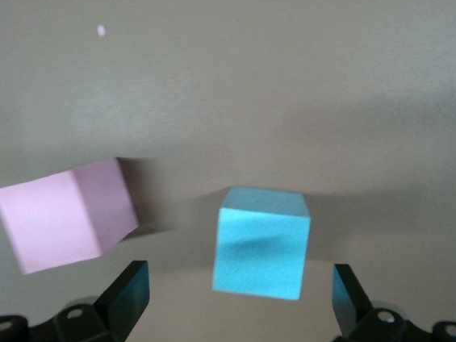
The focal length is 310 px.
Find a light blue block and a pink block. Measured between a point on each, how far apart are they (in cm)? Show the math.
Light blue block: at (262, 243), depth ~ 20.6 cm
Pink block: at (69, 214), depth ~ 21.2 cm
Gap across the image ~ 13.3 cm
Depth gap = 21.2 - 20.6 = 0.6 cm
Distance = sqrt(gap across the image**2 + depth gap**2) = sqrt(13.3**2 + 0.6**2) = 13.3 cm
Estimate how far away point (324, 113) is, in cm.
25.2
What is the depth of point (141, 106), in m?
0.258
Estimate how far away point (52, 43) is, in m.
0.254
